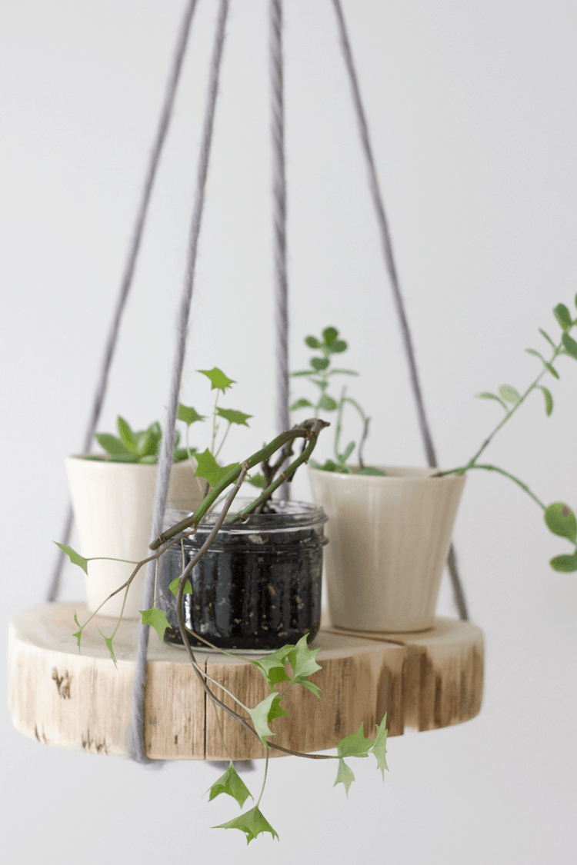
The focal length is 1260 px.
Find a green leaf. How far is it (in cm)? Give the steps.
Position in the image: (250, 824)
Endpoints: (212, 826), (278, 834)
Span in the image = sqrt((278 - 212)**2 + (834 - 826)**2) = 66 px
True span ~ 3.1 cm
Distance from the camera = focal length * true span / span in the image = 1260 * 3.1 / 66 = 59.2 cm
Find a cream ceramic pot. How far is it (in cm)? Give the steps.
Position in the image: (387, 544)
Endpoints: (376, 630), (395, 468)
Span in the image = sqrt((395 - 376)**2 + (630 - 468)**2) = 163 px
True span ~ 9.8 cm
Distance from the camera = focal length * true span / span in the image = 1260 * 9.8 / 163 = 75.8 cm
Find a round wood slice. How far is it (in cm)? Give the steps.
Position in the image: (181, 704)
Endpoints: (12, 687), (479, 687)
Span in the image = 479 - 12 = 467 px
True span ~ 24.4 cm
Distance from the camera = focal length * true span / span in the image = 1260 * 24.4 / 467 = 65.8 cm
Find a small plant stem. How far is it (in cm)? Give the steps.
Position in the image: (235, 472)
Endpoints: (150, 547), (322, 420)
Span in the image = sqrt((322 - 150)**2 + (547 - 420)**2) = 214 px
True span ~ 10.6 cm
Distance from the camera = focal length * true span / span in the image = 1260 * 10.6 / 214 = 62.4 cm
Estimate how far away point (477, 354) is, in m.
1.10
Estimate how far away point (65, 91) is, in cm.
112.1
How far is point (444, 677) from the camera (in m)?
0.70
